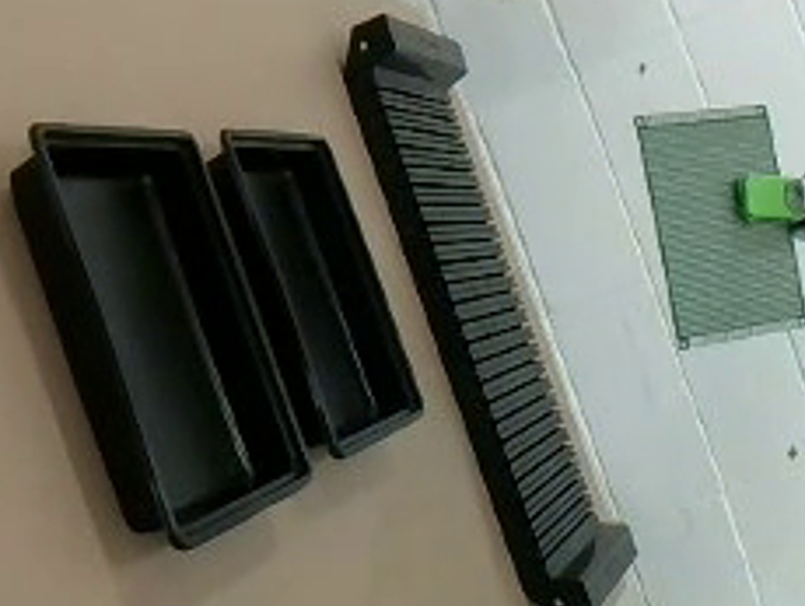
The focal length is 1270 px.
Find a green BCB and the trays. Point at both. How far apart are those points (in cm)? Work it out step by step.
Green BCB: at (729, 222), depth ≈ 62.4 cm
Trays: at (155, 324), depth ≈ 58.5 cm
Gap across the image ≈ 28.5 cm
Depth gap = 62.4 − 58.5 = 3.9 cm
Straight-line distance = √(gap across the image² + depth gap²) = √(28.5² + 3.9²) = 28.8 cm
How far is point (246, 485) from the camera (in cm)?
60.9
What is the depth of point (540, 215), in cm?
210.9
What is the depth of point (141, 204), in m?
0.601
